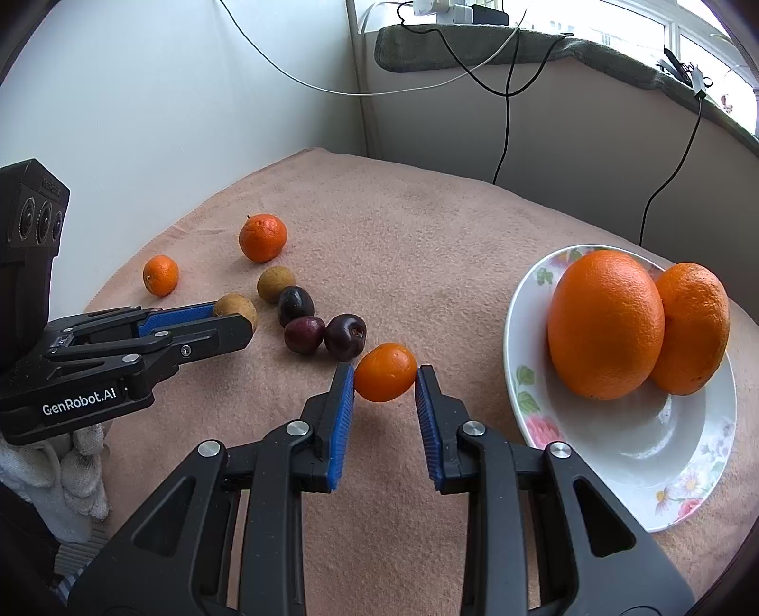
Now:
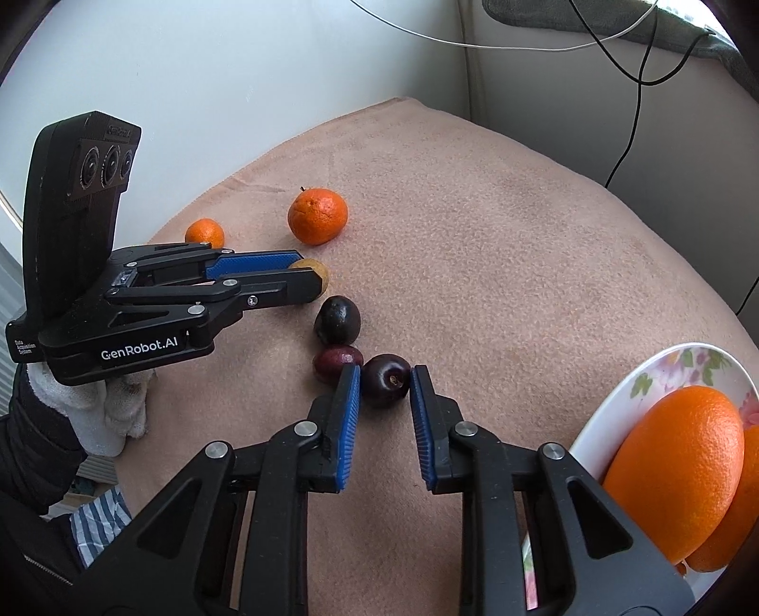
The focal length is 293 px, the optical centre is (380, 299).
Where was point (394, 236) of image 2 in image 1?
[327, 243]
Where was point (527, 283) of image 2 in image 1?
[437, 250]
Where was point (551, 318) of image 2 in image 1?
[462, 267]
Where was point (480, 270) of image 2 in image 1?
[399, 251]
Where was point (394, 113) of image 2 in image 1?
[306, 161]
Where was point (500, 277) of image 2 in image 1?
[416, 251]
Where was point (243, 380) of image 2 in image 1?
[221, 371]
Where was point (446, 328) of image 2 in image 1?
[384, 290]
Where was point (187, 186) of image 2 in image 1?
[133, 237]
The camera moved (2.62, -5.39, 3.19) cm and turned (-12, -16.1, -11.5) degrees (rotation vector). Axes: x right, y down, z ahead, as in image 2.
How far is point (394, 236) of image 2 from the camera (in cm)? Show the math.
Same point in image 1: (327, 243)
Lens distortion: small
Without the rotation = (327, 243) rotated by (12, 16.1, 11.5) degrees = (428, 175)
Parallax in y = 175 - 236 = -61 px
Pixels from centre = 175 - 299 = -124 px
Depth = (focal length * move down - pixels from centre * move ahead) / parallax = (293 * (-5.39) - (-124) * 3.19) / (-61) = (-1579.27 - (-395.56)) / (-61) = -1183.71 / (-61) = 19.4 cm
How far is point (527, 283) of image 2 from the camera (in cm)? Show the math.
Same point in image 1: (437, 250)
Lens distortion: too large to triangulate
Depth: about 15.0 cm
